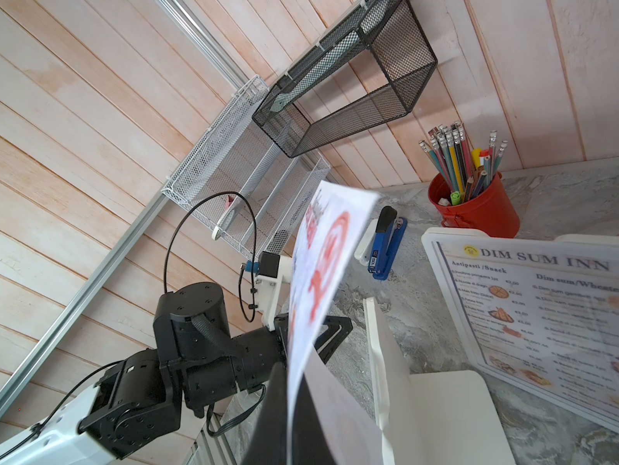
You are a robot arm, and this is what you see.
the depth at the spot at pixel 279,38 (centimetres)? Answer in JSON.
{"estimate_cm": 57.0}

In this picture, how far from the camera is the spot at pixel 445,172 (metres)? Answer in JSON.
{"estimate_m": 0.442}

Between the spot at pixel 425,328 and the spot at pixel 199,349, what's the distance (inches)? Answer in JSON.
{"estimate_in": 14.7}

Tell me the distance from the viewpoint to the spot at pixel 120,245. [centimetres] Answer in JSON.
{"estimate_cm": 56.5}

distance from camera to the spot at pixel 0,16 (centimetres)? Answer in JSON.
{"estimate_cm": 45.6}

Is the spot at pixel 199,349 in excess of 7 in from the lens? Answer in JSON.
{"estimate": true}

